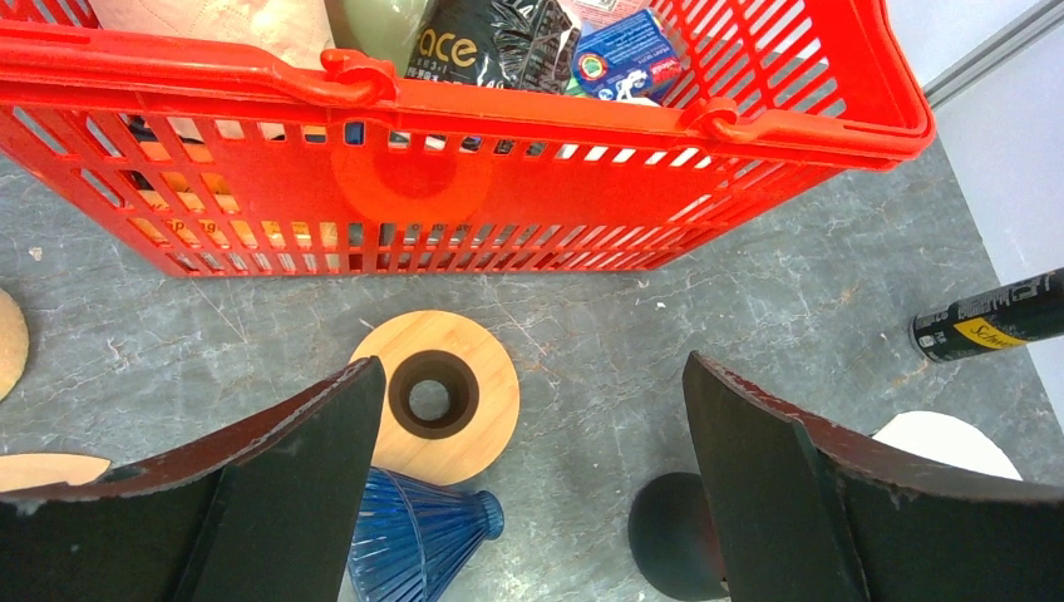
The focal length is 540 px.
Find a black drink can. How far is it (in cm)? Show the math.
Pixel: (1010, 316)
Endpoints: (984, 293), (1001, 348)
Size in the image = √((1001 - 984)² + (348 - 293)²) = 58 px
Real size ≈ 5.4 cm
Depth = focal length × real size / size in the image = 540 × 5.4 / 58 = 50.3 cm
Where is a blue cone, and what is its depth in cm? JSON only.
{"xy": [423, 527], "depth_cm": 28.8}
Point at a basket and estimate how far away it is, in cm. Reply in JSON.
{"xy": [592, 184], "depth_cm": 29.4}
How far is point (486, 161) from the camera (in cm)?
25.5
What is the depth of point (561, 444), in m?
0.410
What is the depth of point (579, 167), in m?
0.272
